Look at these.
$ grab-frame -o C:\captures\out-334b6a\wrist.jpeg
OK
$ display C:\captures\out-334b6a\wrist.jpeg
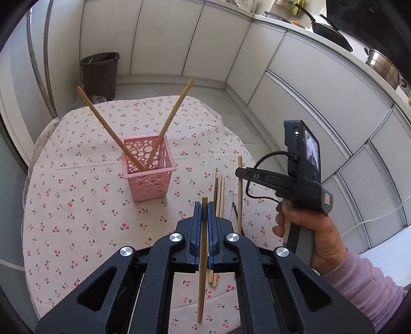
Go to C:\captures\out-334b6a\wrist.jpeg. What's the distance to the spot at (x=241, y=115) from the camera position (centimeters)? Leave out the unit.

111.7

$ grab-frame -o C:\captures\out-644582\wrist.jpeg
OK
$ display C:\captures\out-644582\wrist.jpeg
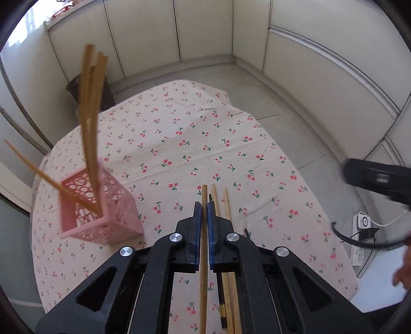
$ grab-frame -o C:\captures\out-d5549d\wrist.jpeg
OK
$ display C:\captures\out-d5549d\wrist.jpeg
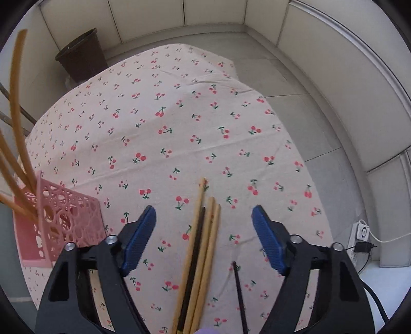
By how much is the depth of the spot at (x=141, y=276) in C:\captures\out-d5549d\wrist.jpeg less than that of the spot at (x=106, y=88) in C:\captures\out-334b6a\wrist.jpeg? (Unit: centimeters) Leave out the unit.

57.2

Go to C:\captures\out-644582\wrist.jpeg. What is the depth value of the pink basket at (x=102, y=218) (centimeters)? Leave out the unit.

11.5

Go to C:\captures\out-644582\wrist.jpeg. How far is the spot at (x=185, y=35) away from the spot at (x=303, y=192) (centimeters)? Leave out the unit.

109.0

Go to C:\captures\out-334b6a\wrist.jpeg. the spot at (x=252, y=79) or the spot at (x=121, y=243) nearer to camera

spot at (x=121, y=243)

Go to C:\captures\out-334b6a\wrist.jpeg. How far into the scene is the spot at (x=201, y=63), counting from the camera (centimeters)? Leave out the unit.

103.4

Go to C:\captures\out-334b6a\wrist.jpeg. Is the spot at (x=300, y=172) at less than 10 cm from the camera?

Nope.

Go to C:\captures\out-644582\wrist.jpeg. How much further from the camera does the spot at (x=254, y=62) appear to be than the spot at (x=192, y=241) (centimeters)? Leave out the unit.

72.9

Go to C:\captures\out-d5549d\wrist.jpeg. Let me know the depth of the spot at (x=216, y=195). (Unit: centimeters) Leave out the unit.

16.8

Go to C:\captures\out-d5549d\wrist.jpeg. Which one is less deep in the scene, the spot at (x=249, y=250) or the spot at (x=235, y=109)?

spot at (x=249, y=250)

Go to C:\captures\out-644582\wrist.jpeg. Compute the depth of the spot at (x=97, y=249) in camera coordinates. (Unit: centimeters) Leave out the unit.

18.2

